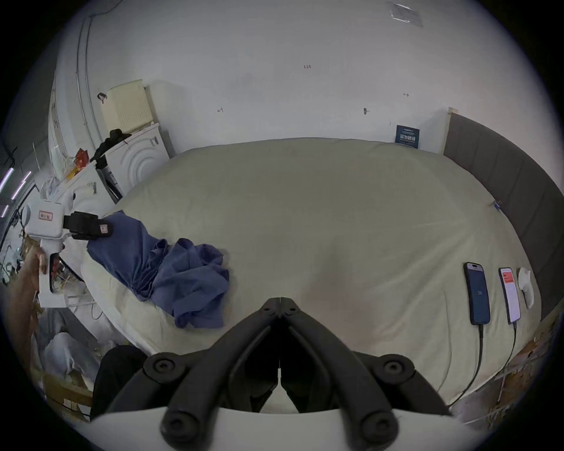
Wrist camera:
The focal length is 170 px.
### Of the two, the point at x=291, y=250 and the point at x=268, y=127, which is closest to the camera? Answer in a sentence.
Comparing how far the point at x=291, y=250 and the point at x=268, y=127 are from the camera, the nearer is the point at x=291, y=250.

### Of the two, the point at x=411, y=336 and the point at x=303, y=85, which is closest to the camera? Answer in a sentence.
Comparing how far the point at x=411, y=336 and the point at x=303, y=85 are from the camera, the nearer is the point at x=411, y=336.

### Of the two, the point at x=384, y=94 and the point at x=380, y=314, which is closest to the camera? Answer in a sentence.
Comparing how far the point at x=384, y=94 and the point at x=380, y=314 are from the camera, the nearer is the point at x=380, y=314.

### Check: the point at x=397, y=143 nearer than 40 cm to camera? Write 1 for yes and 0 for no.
0

